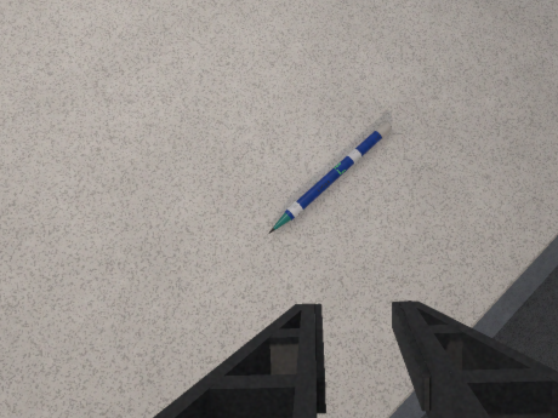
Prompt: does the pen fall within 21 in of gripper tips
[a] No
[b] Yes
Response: b

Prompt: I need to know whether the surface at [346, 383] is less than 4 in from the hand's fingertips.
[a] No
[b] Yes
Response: a

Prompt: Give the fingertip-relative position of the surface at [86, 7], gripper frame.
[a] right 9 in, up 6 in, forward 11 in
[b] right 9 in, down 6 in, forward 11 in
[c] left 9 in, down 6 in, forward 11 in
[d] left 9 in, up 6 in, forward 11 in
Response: d

